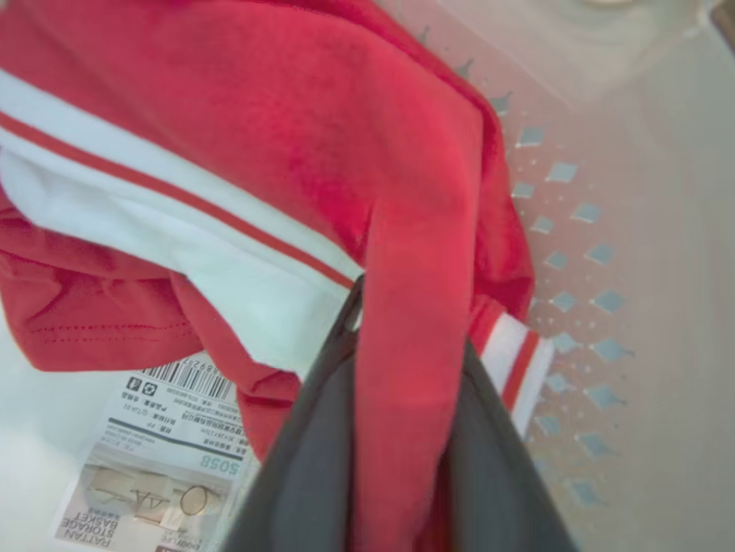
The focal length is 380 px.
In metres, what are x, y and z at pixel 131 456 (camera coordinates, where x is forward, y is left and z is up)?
(0.162, 0.099, -0.076)

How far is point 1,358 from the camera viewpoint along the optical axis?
0.147 metres

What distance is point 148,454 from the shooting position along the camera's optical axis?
162 millimetres

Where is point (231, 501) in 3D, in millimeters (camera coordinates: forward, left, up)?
(165, 58, -97)

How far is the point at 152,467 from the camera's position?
16.2 centimetres

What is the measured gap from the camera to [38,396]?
6.06 inches

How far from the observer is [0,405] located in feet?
0.488

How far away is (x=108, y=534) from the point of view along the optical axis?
0.158m

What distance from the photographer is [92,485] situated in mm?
158

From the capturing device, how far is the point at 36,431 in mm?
154

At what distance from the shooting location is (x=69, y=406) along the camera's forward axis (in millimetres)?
156
